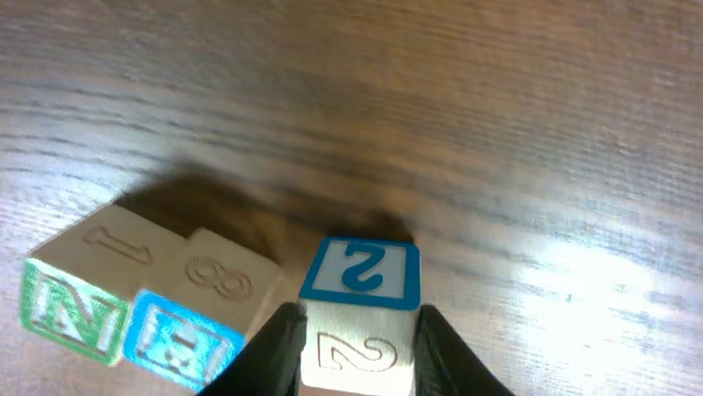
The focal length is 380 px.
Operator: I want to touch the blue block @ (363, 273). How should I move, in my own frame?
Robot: 0.1 inches right; 0.4 inches up; 0.2 inches forward.
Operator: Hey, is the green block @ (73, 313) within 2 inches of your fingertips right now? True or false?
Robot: False.
